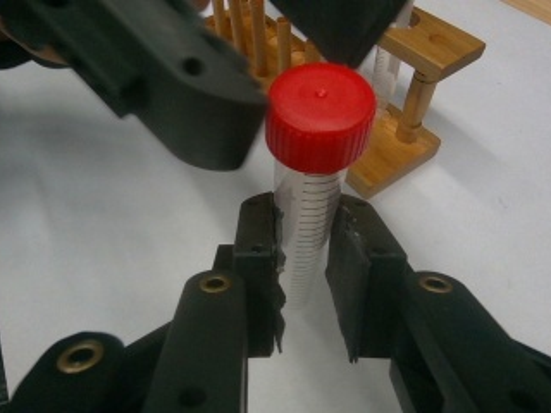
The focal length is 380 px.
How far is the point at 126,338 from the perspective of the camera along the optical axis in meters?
0.20

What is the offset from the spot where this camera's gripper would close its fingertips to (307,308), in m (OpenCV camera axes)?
(0.011, 0.049, 0.092)

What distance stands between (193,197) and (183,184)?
0.01 meters

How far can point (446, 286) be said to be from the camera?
71mm

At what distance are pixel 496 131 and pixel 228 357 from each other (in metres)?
0.29

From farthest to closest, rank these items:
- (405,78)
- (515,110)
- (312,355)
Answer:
(405,78) > (515,110) > (312,355)

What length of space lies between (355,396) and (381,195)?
12.5 centimetres

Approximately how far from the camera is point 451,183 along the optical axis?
0.831 ft

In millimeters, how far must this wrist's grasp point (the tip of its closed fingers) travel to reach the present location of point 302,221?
31

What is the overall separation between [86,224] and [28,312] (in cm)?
6.0

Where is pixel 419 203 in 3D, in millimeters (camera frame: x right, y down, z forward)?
(93, -2, 244)

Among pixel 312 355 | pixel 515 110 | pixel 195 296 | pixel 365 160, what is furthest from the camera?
pixel 515 110

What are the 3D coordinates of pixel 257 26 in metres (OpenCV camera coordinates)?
(-0.013, -0.129, 0.267)

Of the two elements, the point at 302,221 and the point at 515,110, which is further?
the point at 515,110

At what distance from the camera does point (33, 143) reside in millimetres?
281

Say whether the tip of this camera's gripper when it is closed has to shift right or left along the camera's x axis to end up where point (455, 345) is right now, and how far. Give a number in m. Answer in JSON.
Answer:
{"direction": "right", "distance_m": 0.020}

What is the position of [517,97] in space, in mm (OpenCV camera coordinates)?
(193, -87, 301)

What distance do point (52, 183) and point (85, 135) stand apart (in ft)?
0.16

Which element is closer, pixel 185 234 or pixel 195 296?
pixel 195 296

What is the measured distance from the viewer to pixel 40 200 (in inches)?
9.81

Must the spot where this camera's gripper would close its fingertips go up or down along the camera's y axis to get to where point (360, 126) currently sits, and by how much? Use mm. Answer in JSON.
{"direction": "up", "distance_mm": 18}

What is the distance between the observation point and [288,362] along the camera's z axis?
0.19 metres

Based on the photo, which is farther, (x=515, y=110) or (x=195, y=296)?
(x=515, y=110)

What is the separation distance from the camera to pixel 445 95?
30.4 cm

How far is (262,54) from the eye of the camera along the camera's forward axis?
0.29 metres

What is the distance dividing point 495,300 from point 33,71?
0.41 metres

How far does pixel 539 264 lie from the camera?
0.22 meters
